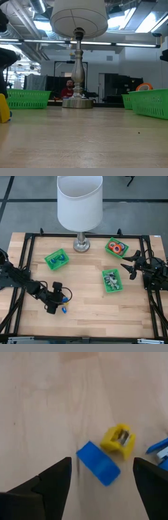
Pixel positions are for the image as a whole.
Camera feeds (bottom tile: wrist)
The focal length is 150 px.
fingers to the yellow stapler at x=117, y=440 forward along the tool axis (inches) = 1
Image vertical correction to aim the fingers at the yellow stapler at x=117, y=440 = up
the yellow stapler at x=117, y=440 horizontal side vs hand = right
